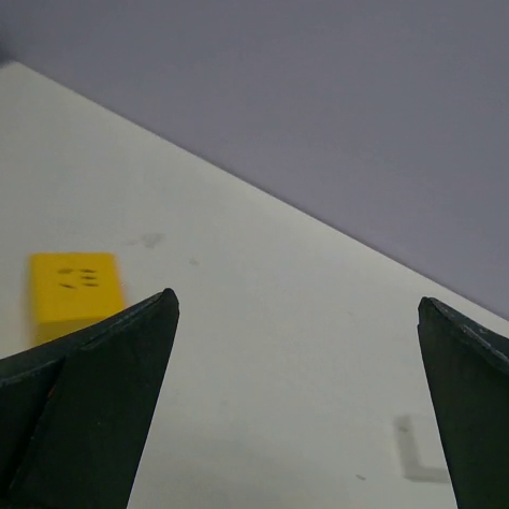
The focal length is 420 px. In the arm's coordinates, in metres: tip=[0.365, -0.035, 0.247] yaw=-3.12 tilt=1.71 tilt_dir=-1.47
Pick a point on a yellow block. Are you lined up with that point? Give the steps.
Yellow block: at (76, 293)
Going straight down, the gripper lands at: (133, 501)
Gap right in the image ≈ -0.090 m
Gap up in the image ≈ 0.101 m
Image right, in the arm's axes = (cos(yaw), sin(yaw)) = (cos(-3.12), sin(-3.12)) = (-1.000, -0.022)
Image up, in the arm's axes = (-sin(yaw), cos(yaw)) = (0.022, -1.000)
Move = gap right × image right + gap up × image up = -0.090 × (-1.000, -0.022) + 0.101 × (0.022, -1.000) = (0.092, -0.099) m
New position = tip + move = (0.365, -0.035) + (0.092, -0.099) = (0.457, -0.134) m
Distance to move = √(0.092² + (-0.099)²) = 0.135 m
Lined up (within 0.02 m)? 0.135 ≥ 0.02, so no
